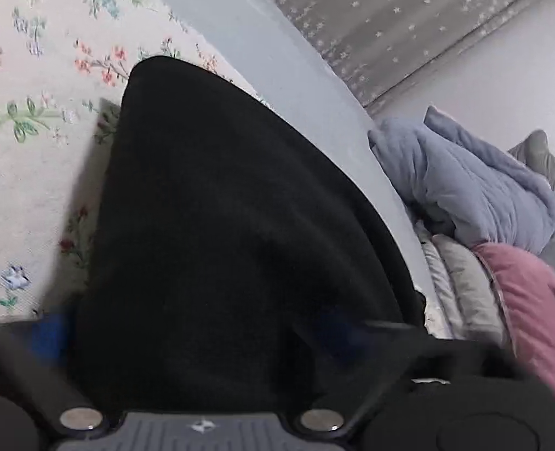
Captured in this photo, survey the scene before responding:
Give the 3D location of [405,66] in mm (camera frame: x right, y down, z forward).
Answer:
(734, -849, 2059)

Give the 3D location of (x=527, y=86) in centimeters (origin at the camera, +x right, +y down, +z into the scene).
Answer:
(126.3, -64.3, 165.7)

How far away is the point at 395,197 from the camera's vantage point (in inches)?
34.89

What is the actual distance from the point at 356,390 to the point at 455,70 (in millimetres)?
2380

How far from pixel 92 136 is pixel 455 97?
2150mm

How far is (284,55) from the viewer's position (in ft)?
2.235

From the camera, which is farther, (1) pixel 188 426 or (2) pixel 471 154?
(2) pixel 471 154

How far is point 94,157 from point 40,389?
131 mm

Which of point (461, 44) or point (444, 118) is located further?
point (461, 44)

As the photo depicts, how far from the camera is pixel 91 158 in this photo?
0.550 ft

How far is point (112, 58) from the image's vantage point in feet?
0.714

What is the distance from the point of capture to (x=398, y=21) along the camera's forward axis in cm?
189.8

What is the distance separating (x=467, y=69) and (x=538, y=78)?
0.447 m

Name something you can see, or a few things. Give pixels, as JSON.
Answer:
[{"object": "black pants", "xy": [227, 227]}]

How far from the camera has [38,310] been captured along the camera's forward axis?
0.378 feet

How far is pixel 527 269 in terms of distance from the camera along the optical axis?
732mm

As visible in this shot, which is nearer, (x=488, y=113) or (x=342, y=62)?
(x=488, y=113)

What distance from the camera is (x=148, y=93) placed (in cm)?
17.3
